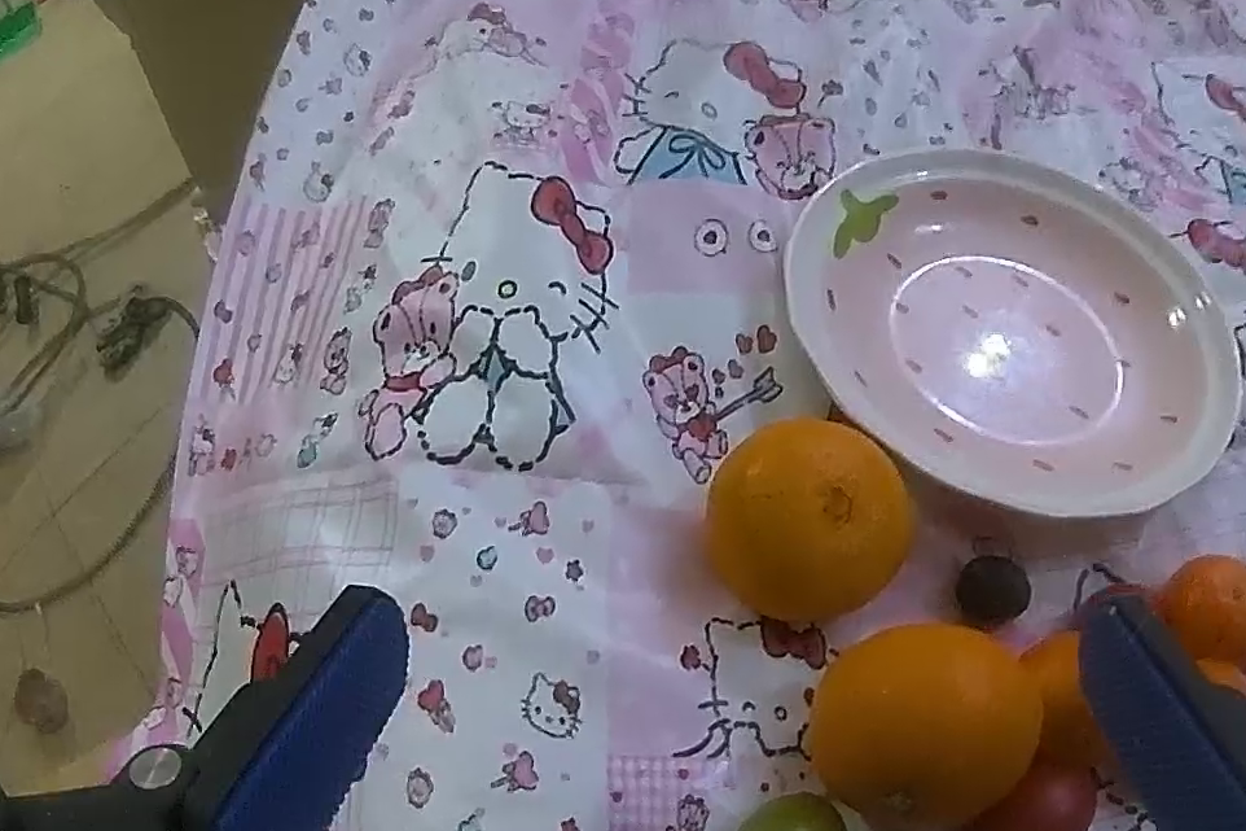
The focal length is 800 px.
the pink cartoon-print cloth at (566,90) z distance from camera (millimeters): 373
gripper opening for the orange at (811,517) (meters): 0.061
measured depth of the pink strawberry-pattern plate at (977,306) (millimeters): 338
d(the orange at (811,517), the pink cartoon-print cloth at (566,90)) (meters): 0.258
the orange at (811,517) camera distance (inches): 8.7
